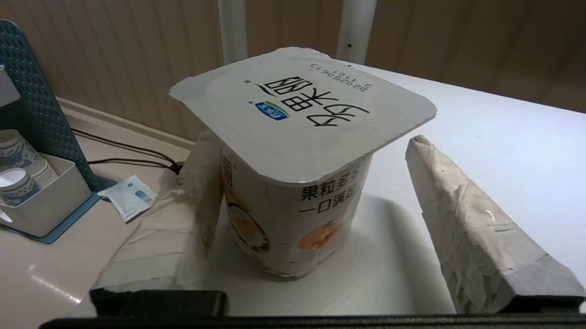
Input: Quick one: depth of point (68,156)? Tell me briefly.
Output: Along the camera's viewing axis, point (68,156) is 0.662m out.
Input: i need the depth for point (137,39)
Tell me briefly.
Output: The range from the camera to point (137,39) is 0.719m.
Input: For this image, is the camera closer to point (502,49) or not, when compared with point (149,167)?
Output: yes
